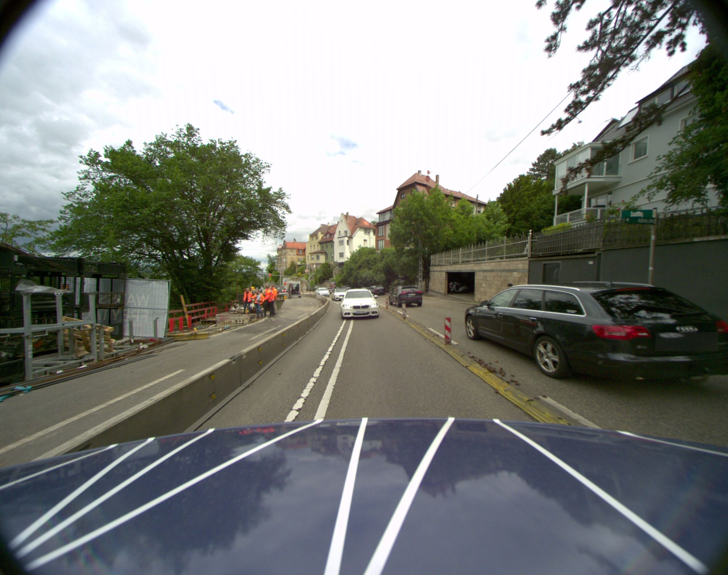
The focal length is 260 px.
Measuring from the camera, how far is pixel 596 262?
869cm

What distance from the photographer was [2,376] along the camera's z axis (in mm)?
4431

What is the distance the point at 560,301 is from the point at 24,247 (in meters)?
17.7

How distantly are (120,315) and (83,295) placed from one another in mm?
1269

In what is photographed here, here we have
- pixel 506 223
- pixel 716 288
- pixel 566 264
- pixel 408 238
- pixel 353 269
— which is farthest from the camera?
pixel 353 269

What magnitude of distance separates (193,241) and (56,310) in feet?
51.8

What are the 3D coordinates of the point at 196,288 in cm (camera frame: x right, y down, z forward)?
(-1222, -16, 1853)

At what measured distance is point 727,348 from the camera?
98.3 inches

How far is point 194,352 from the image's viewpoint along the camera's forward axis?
721cm

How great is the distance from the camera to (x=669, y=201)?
5.65m

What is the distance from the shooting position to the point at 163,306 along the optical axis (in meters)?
7.89

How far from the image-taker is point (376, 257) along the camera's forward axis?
166 ft

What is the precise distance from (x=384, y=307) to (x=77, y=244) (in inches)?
766

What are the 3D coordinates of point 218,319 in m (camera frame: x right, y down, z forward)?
(-9.58, 1.93, 16.69)

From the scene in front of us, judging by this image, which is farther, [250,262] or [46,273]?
[250,262]

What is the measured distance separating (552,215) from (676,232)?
21924 mm

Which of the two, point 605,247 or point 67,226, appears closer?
point 605,247

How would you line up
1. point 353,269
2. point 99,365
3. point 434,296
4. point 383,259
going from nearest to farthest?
1. point 99,365
2. point 434,296
3. point 383,259
4. point 353,269

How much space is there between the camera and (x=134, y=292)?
7922 mm

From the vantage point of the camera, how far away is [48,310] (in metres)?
6.09

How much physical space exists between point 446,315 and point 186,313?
15909mm

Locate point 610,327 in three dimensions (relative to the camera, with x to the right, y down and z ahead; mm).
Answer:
(3236, 487, 3381)
